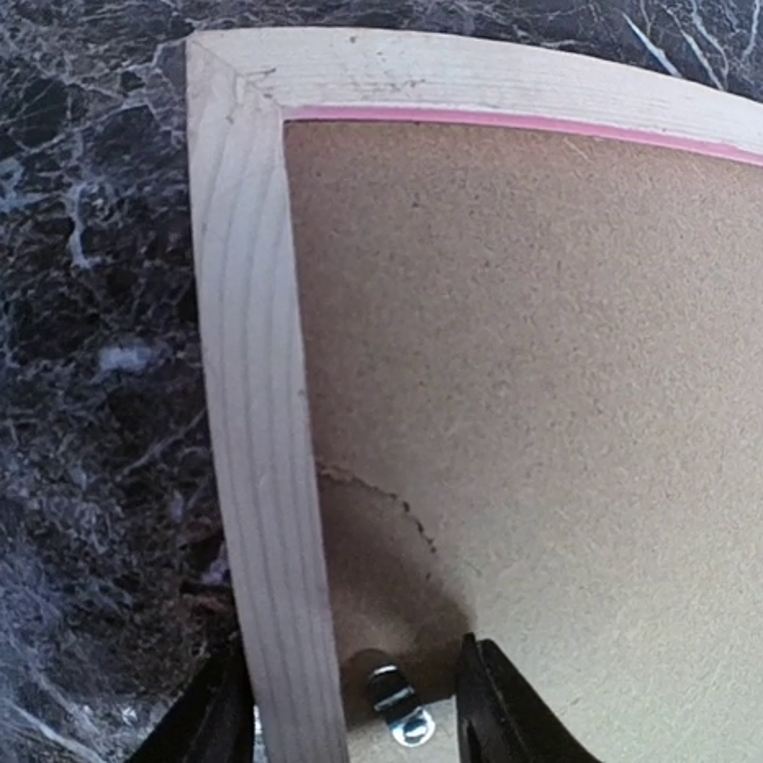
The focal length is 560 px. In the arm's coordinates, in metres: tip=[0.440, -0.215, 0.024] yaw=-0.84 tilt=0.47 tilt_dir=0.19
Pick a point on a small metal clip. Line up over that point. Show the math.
Small metal clip: at (398, 701)
Spot straight below the gripper: (356, 669)
Offset right in the picture ≈ 0.007 m
Offset up in the picture ≈ -0.007 m
Picture right, in the arm's axes = (cos(yaw), sin(yaw)) = (cos(-0.84), sin(-0.84)) = (0.667, -0.745)
Picture up, in the arm's axes = (-sin(yaw), cos(yaw)) = (0.745, 0.667)
Move = offset right × picture right + offset up × picture up = 0.007 × (0.667, -0.745) + (-0.007) × (0.745, 0.667) = (-0.001, -0.010) m
Target = tip + move = (0.440, -0.215) + (-0.001, -0.010) = (0.439, -0.225) m
Distance to move = √((-0.001)² + (-0.010)²) = 0.010 m
Lined up before the move (within 0.02 m)? 0.010 < 0.02, so yes
